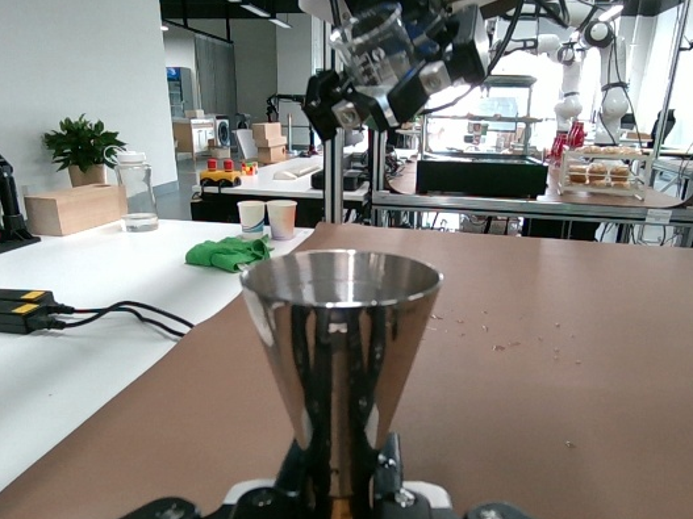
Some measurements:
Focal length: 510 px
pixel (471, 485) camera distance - 41.9 centimeters.
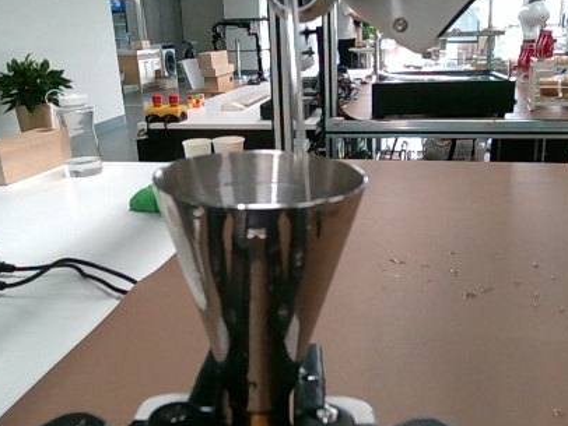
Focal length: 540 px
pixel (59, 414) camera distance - 48.8 centimeters.
